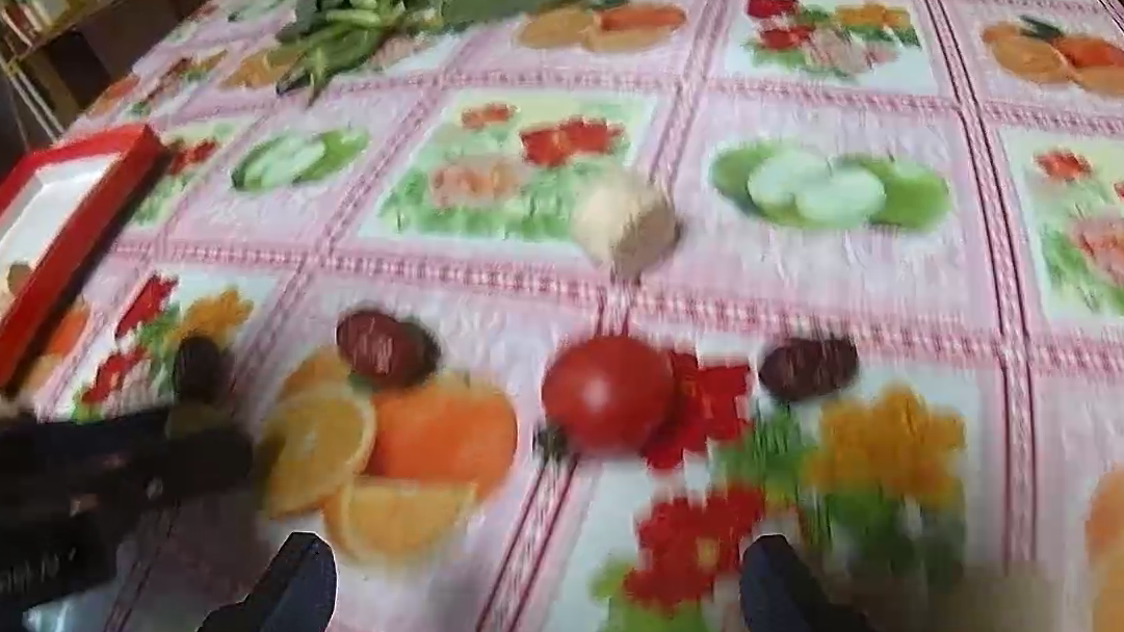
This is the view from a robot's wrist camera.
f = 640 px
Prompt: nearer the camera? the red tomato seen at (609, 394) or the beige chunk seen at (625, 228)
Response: the red tomato

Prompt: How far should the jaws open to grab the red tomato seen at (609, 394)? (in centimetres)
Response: 3.2cm

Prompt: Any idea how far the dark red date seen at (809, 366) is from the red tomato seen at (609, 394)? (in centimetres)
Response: 5.1cm

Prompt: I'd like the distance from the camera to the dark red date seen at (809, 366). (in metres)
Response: 0.148m

